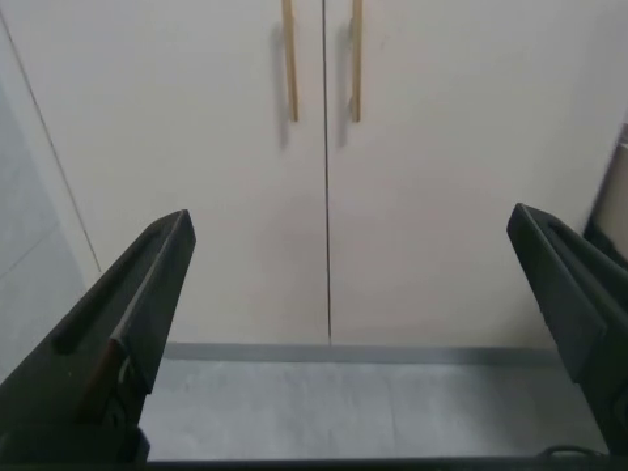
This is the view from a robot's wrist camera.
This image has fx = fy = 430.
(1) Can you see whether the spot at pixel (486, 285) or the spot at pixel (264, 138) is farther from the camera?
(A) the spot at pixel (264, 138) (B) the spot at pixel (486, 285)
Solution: B
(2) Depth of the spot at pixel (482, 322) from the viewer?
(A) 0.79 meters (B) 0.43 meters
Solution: A
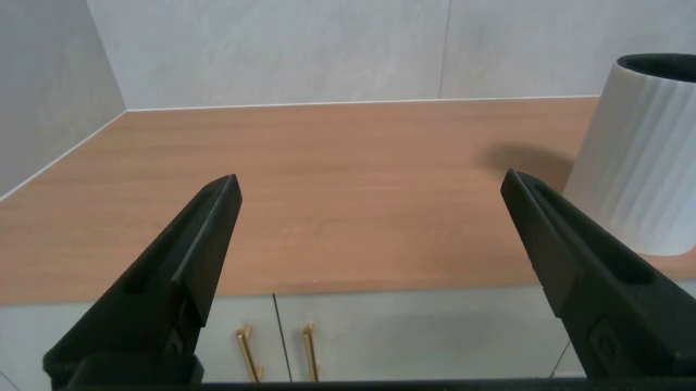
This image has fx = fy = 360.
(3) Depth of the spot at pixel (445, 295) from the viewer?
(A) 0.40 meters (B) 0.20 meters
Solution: A
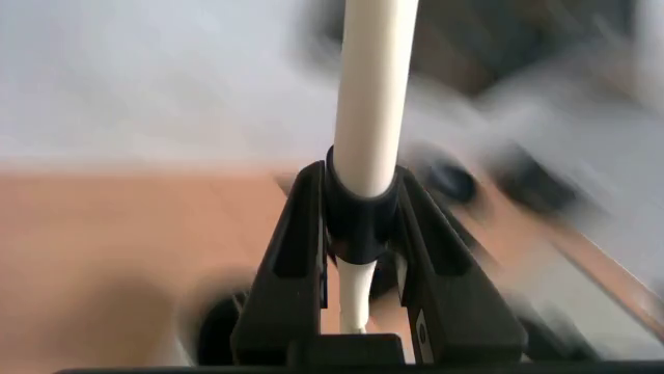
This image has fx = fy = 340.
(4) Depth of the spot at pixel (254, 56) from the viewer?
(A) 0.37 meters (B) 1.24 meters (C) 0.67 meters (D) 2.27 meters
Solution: C
